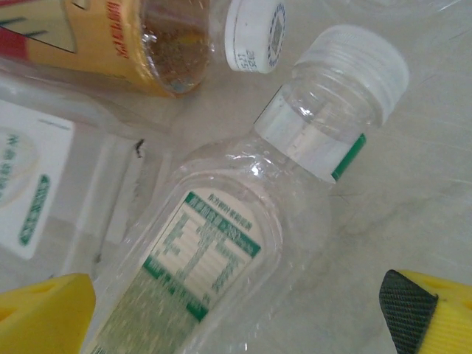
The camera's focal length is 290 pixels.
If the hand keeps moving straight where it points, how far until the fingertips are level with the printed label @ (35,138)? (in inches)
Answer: About 2.0 inches
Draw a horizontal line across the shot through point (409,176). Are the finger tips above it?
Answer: No
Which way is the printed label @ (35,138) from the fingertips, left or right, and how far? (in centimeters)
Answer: Left by 8.7 centimeters
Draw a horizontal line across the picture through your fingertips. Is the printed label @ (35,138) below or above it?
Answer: Above
